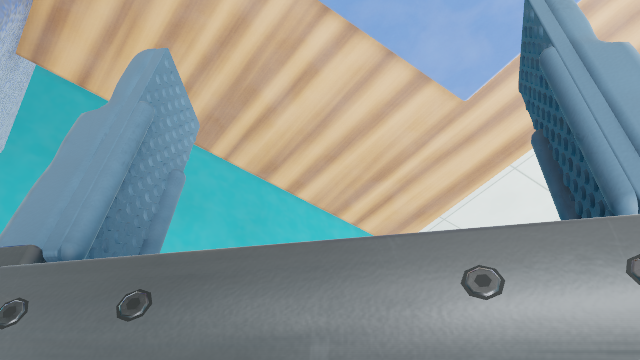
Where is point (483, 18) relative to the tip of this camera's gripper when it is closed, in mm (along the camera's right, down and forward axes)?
(142, -115, 332)

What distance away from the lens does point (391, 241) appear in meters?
0.068

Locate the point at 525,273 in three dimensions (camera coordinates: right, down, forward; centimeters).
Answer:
(2.4, 1.1, 6.1)

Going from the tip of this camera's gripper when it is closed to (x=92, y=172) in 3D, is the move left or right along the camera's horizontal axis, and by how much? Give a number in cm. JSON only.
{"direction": "left", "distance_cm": 5.4}

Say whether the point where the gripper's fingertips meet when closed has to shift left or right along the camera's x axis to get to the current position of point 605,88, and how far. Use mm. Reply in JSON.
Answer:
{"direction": "right", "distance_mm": 46}

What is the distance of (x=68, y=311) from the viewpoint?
6.9cm

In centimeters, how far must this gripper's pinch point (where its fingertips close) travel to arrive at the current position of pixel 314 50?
38.8

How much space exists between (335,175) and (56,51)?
0.330m

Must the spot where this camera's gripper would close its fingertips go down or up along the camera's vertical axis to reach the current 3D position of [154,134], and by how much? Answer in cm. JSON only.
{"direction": "down", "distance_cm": 2.0}

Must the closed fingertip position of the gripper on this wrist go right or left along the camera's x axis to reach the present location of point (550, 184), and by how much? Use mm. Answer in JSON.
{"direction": "right", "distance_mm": 44}

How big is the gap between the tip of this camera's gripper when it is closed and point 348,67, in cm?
39.7

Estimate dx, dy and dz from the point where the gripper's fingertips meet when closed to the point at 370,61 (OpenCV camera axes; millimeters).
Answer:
(44, -87, 382)

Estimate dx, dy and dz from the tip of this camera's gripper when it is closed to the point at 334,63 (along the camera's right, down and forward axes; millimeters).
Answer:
(8, -85, 385)

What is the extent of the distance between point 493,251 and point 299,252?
0.024 m

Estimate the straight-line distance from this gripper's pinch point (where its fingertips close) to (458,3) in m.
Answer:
0.366

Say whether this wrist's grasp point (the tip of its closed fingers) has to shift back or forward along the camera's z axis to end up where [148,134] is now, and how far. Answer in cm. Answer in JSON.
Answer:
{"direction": "back", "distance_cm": 2.0}

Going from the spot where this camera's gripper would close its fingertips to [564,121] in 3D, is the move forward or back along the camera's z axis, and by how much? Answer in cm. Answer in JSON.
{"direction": "back", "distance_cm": 3.9}

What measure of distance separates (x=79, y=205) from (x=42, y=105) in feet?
4.650

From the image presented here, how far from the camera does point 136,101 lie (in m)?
0.128

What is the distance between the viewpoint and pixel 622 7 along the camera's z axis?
483 mm
